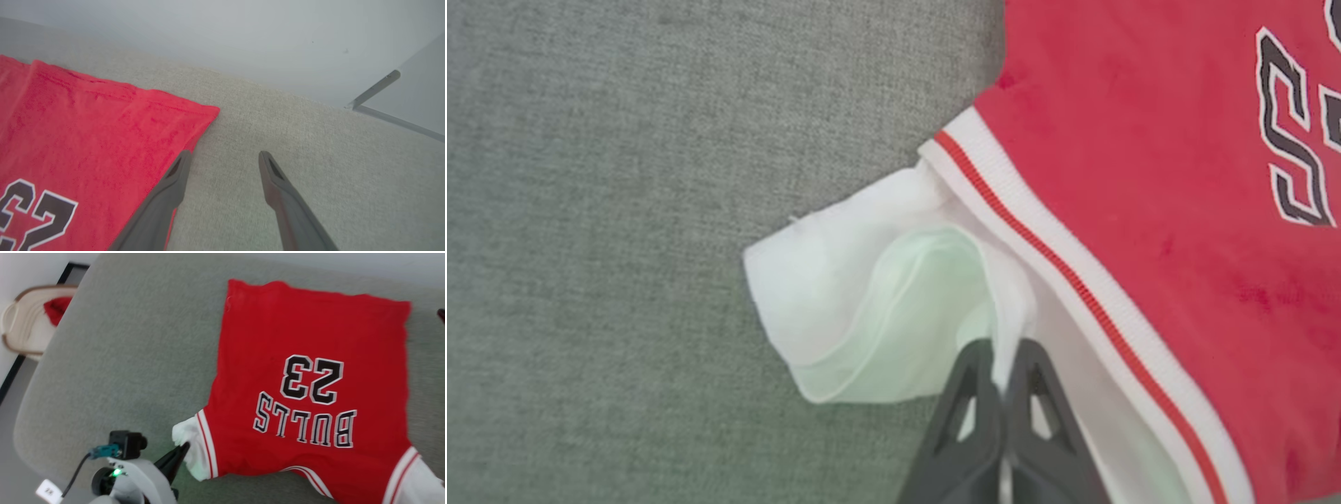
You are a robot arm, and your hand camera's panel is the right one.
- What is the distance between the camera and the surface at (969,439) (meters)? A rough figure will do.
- 0.08 meters
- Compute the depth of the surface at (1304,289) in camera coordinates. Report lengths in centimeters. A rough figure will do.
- 14 centimeters
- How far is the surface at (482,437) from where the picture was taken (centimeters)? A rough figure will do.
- 13 centimeters
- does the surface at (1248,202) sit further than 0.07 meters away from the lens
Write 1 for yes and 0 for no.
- 1
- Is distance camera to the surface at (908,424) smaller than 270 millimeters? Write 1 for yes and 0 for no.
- 1
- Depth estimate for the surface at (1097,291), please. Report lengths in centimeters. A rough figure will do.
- 12 centimeters
